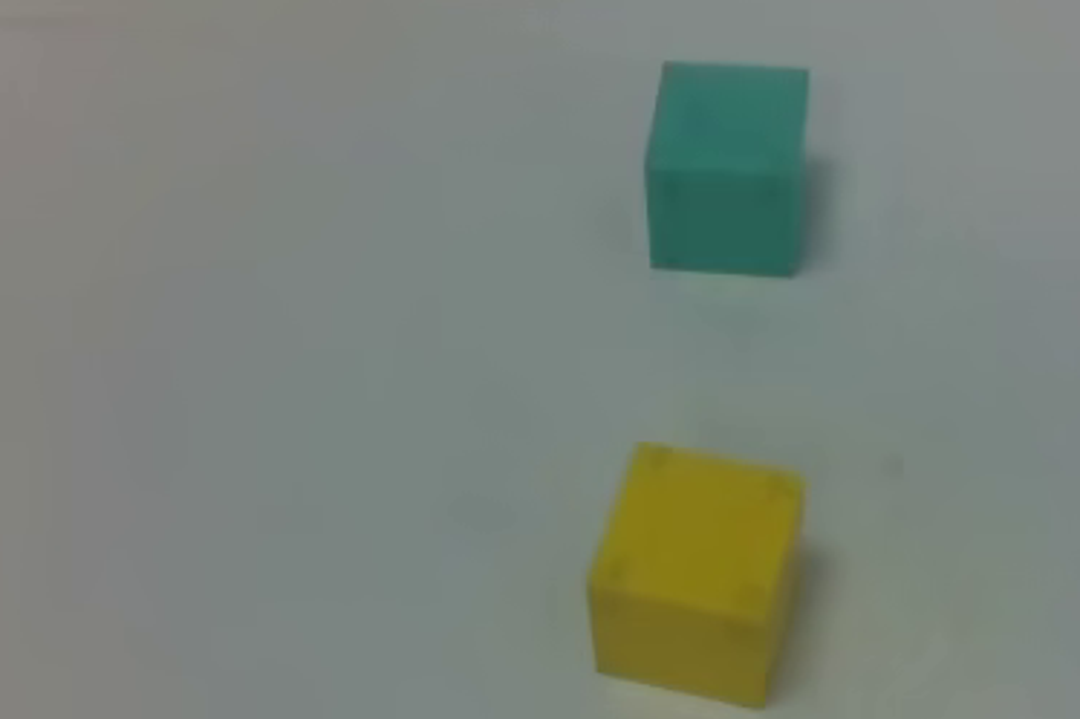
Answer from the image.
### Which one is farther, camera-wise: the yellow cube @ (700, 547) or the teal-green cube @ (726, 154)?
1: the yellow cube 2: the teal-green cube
2: the teal-green cube

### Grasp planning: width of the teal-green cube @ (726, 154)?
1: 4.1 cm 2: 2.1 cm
1: 4.1 cm

